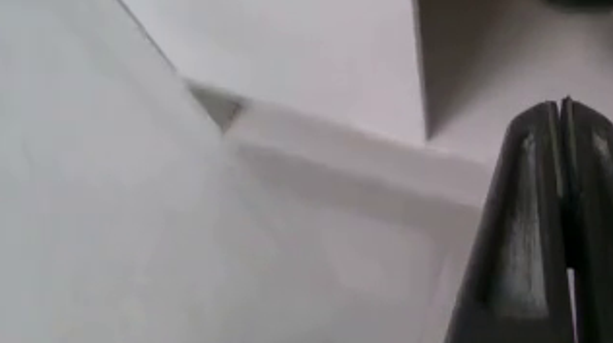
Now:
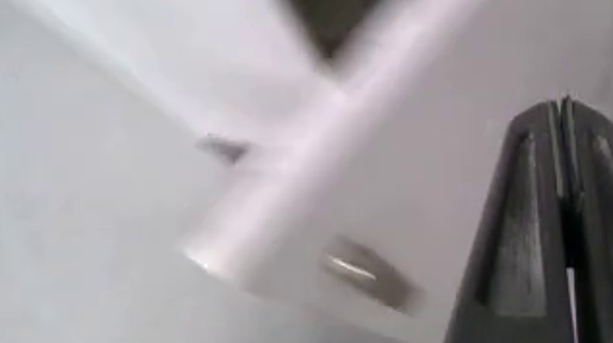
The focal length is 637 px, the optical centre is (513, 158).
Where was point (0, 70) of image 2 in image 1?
out of view
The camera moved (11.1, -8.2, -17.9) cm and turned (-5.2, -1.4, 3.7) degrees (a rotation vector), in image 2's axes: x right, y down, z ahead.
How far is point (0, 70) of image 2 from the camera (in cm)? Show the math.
In image 1: out of view, so can't triangulate
Estimated depth ≈ 98.6 cm
